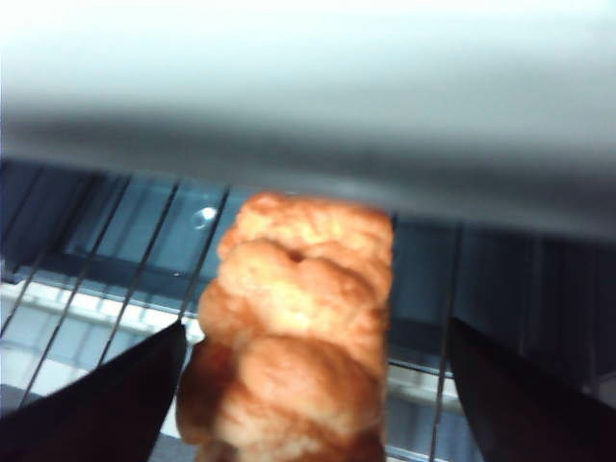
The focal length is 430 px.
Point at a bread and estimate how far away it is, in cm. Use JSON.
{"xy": [283, 382], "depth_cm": 9.8}
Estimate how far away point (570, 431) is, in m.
0.071
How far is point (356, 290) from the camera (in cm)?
10.8
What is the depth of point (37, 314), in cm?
22.2
